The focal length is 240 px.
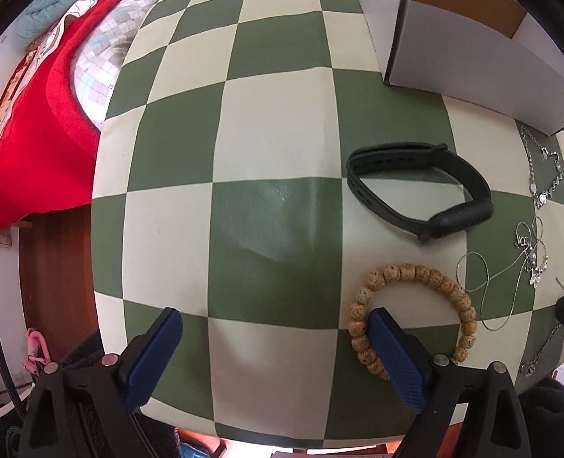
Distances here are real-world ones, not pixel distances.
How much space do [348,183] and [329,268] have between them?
4.4 centimetres

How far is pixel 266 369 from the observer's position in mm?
118

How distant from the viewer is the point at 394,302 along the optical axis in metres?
0.110

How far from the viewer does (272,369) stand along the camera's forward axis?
117 mm

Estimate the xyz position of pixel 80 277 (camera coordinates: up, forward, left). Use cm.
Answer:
(-18.4, 68.8, 80.9)

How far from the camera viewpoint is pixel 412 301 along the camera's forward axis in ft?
0.354

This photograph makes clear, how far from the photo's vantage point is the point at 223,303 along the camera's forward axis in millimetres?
126

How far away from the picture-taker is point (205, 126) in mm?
141

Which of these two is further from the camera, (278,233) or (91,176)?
(91,176)

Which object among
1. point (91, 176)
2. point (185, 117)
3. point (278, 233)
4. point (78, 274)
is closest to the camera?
point (278, 233)

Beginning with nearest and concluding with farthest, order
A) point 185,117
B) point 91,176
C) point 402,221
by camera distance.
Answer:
point 402,221 → point 185,117 → point 91,176

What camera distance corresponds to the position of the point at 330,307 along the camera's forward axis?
116 millimetres

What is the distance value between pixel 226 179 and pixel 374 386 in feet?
0.482

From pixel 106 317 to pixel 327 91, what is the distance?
229 mm

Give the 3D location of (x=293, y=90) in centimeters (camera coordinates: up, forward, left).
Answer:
(8.7, 13.2, -0.8)

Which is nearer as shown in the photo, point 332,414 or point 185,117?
point 332,414

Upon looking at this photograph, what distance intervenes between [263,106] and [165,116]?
0.077 m

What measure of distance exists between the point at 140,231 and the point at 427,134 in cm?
19.2

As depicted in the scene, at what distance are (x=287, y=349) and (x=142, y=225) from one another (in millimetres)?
122

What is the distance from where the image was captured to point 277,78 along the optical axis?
5.32 inches

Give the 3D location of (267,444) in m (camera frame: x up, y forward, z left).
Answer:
(-0.144, 0.111, 0.009)

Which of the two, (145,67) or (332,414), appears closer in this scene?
(332,414)

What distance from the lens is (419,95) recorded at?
0.384 feet
